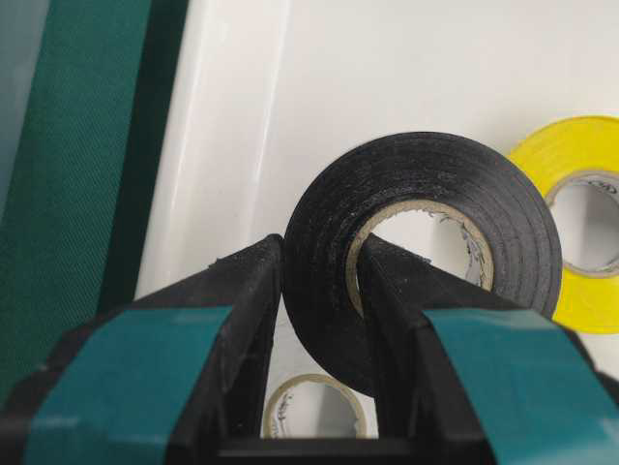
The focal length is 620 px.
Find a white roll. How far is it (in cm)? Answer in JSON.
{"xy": [314, 418], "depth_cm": 23.1}
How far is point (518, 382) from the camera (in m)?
0.07
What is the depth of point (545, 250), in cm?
13.3
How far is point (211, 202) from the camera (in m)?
0.23
